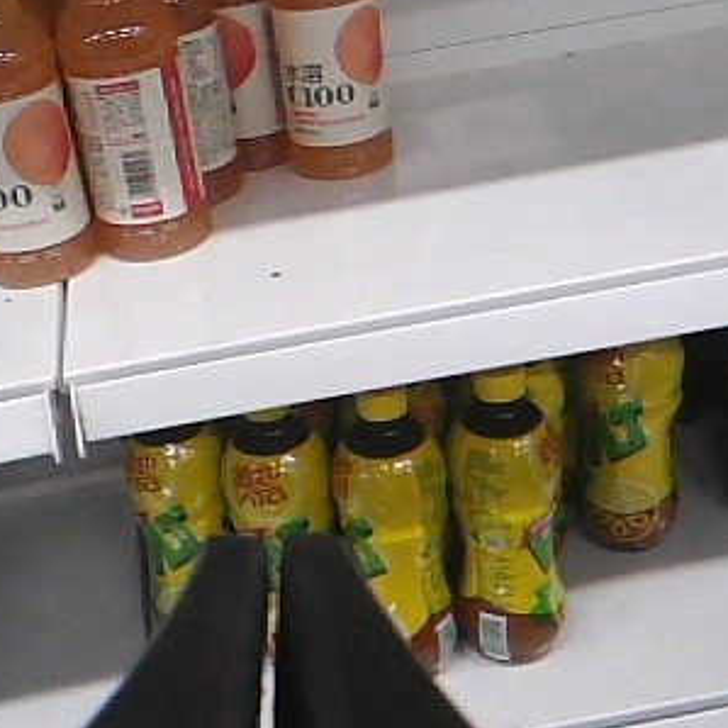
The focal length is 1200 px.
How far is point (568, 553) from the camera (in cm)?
84.3
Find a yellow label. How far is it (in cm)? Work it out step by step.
Pixel: (174, 480)
Edges: (143, 529), (222, 516)
Apparent size = sqrt((222 - 143)^2 + (529 - 516)^2) = 80 px
True size: about 5.1 cm
Depth = focal length * true size / apparent size = 1200 * 5.1 / 80 = 76.5 cm
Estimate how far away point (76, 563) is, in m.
0.91
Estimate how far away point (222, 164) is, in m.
0.71
